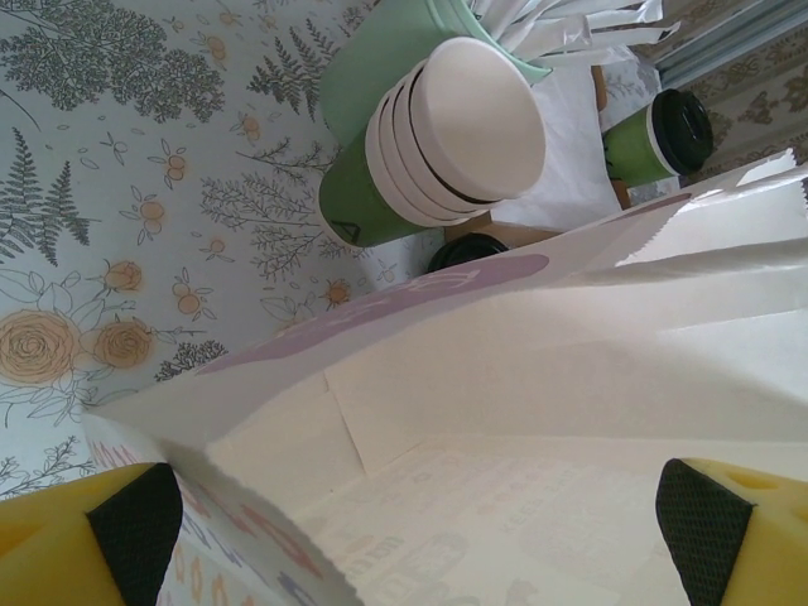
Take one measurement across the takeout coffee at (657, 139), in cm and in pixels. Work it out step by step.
Physical span ≈ 7.7 cm
Opposite edges: (649, 102), (666, 177)
Span in the image = √((666 - 649)² + (177 - 102)²) = 77 px
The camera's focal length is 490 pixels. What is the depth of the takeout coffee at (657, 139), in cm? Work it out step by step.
Distance from the camera = focal length × physical span / span in the image = 490 × 7.7 / 77 = 49.0 cm
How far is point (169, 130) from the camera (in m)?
0.315
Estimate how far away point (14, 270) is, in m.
0.258
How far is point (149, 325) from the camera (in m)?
0.290
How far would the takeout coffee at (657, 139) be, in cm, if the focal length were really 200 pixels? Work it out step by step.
Distance from the camera = focal length × physical span / span in the image = 200 × 7.7 / 77 = 20.0 cm
